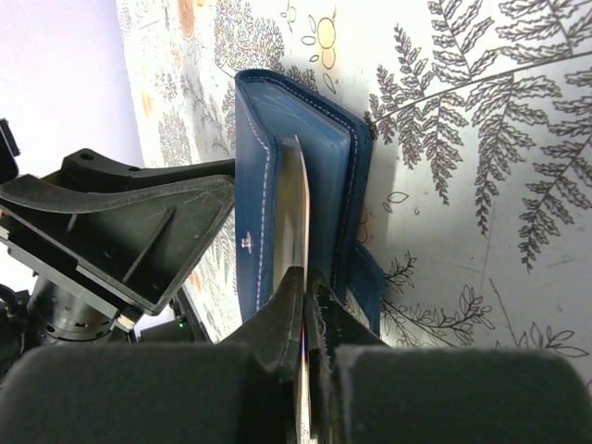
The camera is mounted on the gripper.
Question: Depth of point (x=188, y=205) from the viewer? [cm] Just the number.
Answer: 20.0

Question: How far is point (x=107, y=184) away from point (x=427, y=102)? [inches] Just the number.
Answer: 7.9

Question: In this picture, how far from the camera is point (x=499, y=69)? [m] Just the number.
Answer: 0.081

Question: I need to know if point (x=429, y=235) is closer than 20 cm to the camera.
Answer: yes

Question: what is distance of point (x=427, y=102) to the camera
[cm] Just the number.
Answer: 10.0

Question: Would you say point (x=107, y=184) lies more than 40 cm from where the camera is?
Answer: no

